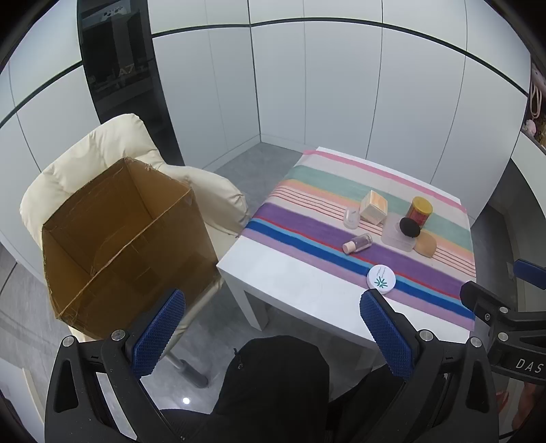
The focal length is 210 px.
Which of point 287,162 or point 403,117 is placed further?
point 287,162

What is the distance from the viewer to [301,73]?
1.058 meters

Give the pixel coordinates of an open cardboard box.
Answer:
[126,239]

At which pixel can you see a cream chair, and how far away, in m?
[102, 150], 0.455 m

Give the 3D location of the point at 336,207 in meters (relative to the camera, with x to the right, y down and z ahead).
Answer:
(0.154, -0.055, 0.478)

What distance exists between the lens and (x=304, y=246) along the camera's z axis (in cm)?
40.9

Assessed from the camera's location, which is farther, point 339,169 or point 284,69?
point 284,69

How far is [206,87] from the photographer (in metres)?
1.010

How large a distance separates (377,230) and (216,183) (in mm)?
377

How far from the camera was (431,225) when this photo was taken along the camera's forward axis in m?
0.422

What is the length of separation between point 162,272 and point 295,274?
0.737 ft

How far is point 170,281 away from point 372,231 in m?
0.410

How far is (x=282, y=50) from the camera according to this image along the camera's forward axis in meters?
0.990

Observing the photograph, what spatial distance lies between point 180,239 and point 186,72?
3.628 feet

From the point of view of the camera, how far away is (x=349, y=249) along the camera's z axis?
37.7 centimetres

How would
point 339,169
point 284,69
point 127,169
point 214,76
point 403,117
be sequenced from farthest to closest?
1. point 284,69
2. point 214,76
3. point 403,117
4. point 339,169
5. point 127,169

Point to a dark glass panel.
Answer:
(123, 68)

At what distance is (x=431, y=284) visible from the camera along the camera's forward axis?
0.323 metres

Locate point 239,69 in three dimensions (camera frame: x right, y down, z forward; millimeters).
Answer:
(-223, -1101, 1104)

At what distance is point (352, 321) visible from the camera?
0.305 meters
